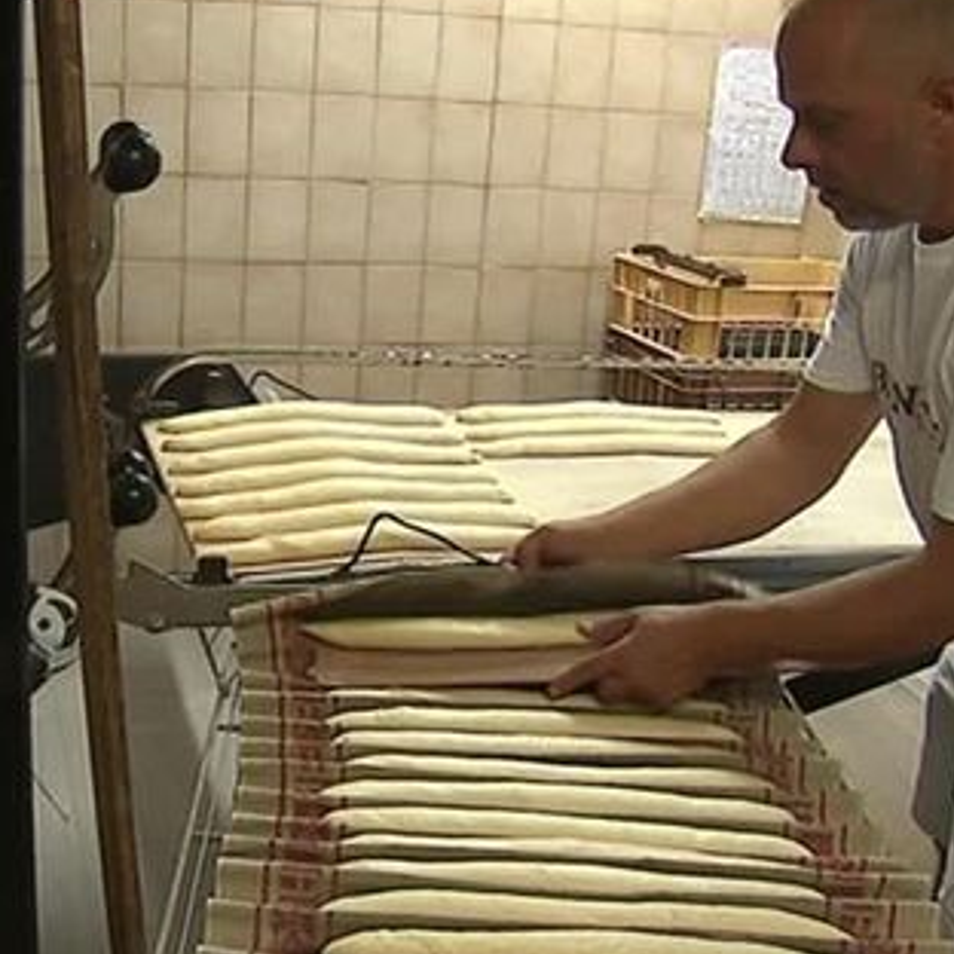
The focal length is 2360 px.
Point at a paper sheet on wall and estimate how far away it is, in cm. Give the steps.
Position in the image: (750, 145)
Endpoints: (741, 47), (756, 221)
Apparent span = √((756 − 741)² + (221 − 47)²) = 175 px
Real span ≈ 29.0 cm
Distance from the camera = focal length × real span / apparent span = 2360 × 29.0 / 175 = 391.1 cm
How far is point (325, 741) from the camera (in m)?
2.845
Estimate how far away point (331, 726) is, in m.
2.876
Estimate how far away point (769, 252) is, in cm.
418.9
